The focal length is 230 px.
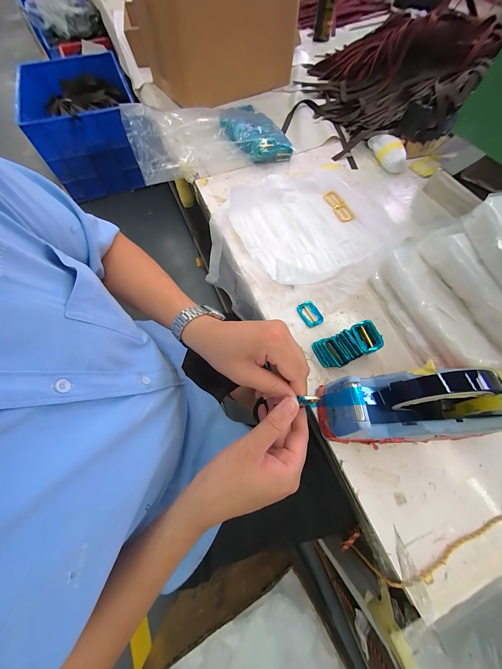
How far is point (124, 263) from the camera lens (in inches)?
12.69

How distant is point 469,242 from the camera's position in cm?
29.4

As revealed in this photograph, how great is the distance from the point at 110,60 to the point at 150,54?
1.540 metres

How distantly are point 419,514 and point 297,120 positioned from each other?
2.927ft

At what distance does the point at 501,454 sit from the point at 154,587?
43.1cm

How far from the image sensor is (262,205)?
48.8 centimetres

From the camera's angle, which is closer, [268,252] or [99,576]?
[99,576]

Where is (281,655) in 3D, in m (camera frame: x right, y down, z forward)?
(0.066, 0.694, 0.501)

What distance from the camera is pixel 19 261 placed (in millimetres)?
174

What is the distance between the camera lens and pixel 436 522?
272 mm

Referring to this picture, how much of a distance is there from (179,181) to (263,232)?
694 millimetres

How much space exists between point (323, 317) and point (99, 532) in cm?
37.0

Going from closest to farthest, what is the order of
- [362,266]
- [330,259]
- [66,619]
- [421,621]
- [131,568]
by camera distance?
[66,619] < [131,568] < [421,621] < [362,266] < [330,259]

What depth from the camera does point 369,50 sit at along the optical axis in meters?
0.710

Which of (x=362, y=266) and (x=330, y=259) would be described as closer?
(x=362, y=266)

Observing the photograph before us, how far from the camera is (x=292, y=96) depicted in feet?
2.352

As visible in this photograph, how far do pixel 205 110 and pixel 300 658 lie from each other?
1.220 meters

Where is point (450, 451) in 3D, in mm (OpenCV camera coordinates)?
(260, 152, 301)

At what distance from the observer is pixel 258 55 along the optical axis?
2.433 ft

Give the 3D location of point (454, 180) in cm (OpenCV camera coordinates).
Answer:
(41.6, -31.4, 47.3)

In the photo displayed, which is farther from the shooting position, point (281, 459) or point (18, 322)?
point (281, 459)

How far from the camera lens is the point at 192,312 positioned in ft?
0.978

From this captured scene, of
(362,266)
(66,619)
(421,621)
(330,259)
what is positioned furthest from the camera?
(330,259)
